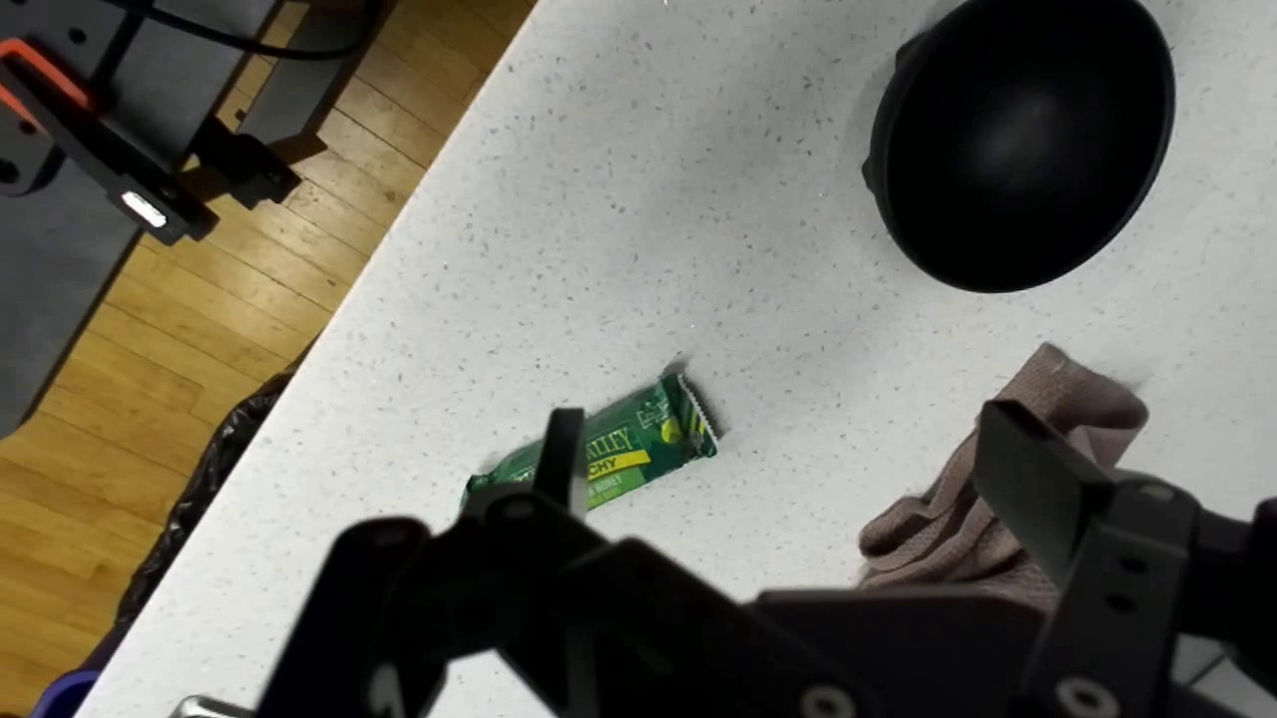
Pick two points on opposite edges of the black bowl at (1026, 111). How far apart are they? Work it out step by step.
Physical size ≈ 12.3 cm
Edges: (871, 146), (1166, 146)
Size in the image = 1166 - 871 = 295 px
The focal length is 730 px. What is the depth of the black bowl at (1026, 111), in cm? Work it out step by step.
Distance from the camera = focal length · physical size / size in the image = 730 · 12.3 / 295 = 30.4 cm
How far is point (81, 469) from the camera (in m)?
1.295
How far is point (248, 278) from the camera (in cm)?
119.6
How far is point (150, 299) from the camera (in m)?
1.189
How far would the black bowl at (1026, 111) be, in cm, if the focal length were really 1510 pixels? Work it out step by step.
Distance from the camera = focal length · physical size / size in the image = 1510 · 12.3 / 295 = 63.0 cm
